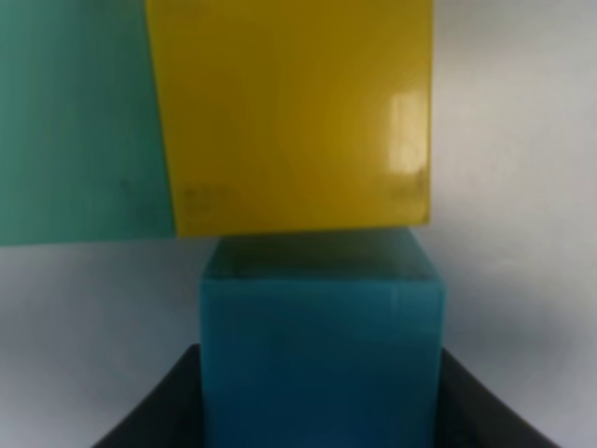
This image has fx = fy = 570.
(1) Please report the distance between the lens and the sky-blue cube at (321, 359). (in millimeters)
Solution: 95 mm.
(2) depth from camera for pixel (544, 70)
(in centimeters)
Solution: 12.4 cm.
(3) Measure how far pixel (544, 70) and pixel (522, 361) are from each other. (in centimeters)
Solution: 7.0 cm.
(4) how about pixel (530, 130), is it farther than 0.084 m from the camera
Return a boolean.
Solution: True
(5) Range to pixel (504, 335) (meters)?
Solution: 0.141 m.
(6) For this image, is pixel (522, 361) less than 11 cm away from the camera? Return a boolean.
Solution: False
